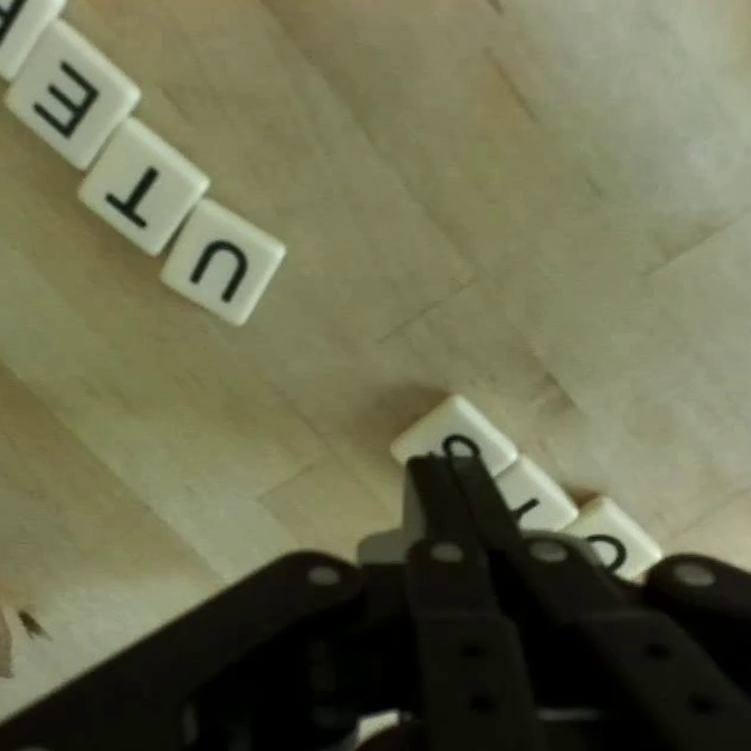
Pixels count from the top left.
| estimated width of the tile at column 71, row 98 | 1.9 cm |
